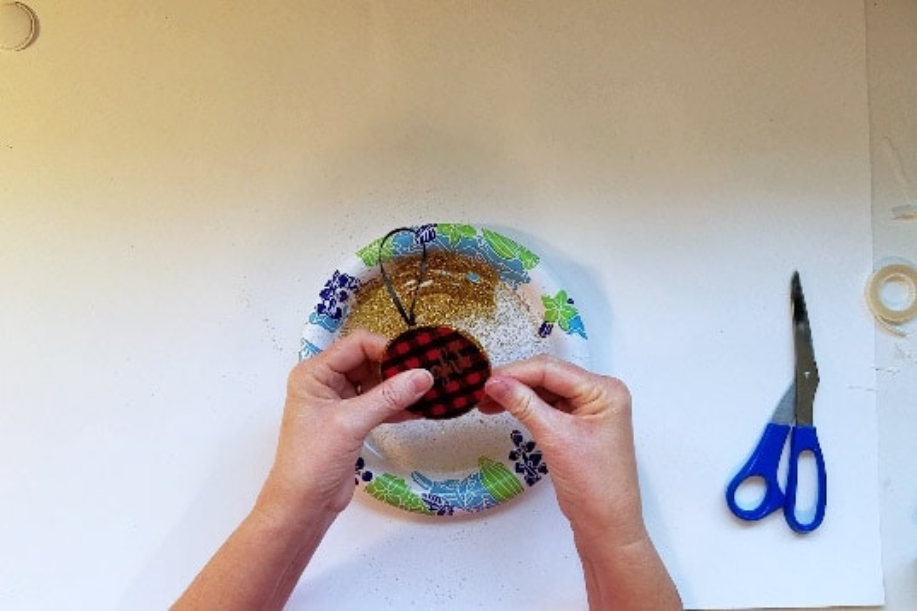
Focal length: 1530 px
1. How far from the camera would you say the decorative paper plate is? In millimeters, please.
1170 mm
2. Planning a pinch grasp on the decorative paper plate: how wide is it? In millimeters, please.
221 mm
3. Could you tell me the width of the red and black buffalo check ornament? In millimeters, please.
74 mm
4. Guess the length of the scissors. In millimeters, please.
198 mm
5. Okay, and how long is the ornament hanger loop? In millimeters, please.
76 mm
6. Is the ornament hanger loop small enough across to fit a 52 mm opening? Yes or no?
yes
